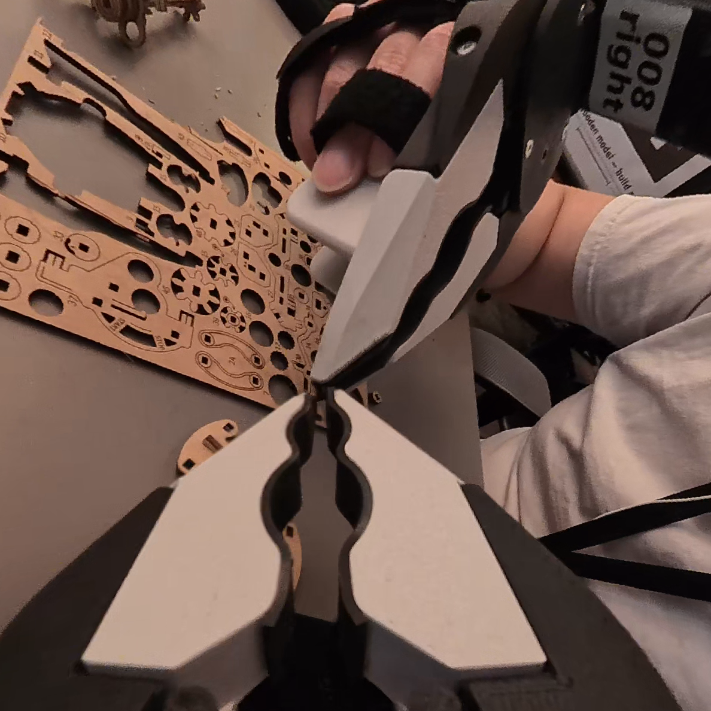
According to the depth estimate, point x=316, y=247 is 28 centimeters from the camera.
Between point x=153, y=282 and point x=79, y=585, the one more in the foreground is point x=79, y=585.
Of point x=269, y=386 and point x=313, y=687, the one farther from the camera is point x=269, y=386.
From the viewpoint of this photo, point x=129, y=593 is 7 centimeters away.
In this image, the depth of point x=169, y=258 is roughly 21 centimeters.
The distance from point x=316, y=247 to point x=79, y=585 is 23 centimeters.
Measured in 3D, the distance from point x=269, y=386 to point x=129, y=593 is 15 centimeters.
